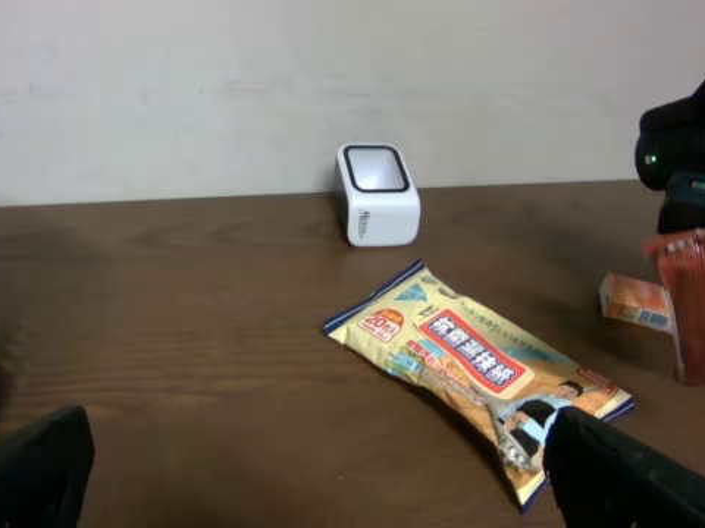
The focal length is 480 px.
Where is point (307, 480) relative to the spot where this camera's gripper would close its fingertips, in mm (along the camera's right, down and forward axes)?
(-22, 113, 226)

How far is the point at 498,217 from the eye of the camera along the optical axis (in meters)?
0.68

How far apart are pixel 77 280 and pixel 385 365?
319mm

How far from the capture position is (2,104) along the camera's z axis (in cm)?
50.5

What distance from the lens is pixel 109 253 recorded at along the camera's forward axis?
0.51 meters

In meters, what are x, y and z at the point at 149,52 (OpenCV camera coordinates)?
(-0.231, -0.241, 0.524)

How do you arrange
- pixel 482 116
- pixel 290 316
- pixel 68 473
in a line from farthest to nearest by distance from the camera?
1. pixel 482 116
2. pixel 290 316
3. pixel 68 473

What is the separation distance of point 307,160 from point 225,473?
1.455 ft

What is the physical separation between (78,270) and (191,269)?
0.12 metres

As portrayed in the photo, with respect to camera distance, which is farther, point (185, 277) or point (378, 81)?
point (378, 81)

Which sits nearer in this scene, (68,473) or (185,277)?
(68,473)

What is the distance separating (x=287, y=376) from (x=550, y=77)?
574 millimetres

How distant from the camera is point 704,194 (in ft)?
1.00

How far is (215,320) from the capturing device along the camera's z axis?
44.0 centimetres

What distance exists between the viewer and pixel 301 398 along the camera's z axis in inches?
14.88

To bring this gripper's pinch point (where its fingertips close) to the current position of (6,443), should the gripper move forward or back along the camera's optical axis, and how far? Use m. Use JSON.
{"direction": "back", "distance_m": 0.025}

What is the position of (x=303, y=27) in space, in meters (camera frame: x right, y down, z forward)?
(-0.059, -0.280, 0.559)

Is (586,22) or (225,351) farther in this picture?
(586,22)

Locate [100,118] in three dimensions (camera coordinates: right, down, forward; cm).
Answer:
(-30.1, -17.4, 54.5)

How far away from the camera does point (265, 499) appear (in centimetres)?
30.5

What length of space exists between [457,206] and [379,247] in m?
0.18

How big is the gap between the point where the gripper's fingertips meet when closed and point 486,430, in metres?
0.28

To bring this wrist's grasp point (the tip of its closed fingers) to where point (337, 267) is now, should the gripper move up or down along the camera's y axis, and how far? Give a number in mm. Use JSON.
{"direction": "up", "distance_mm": 30}

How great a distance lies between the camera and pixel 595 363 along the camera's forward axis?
18.01 inches

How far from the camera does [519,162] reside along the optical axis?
2.506 ft

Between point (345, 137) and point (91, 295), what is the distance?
38.0 cm

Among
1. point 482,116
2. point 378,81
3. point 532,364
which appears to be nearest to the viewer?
point 532,364
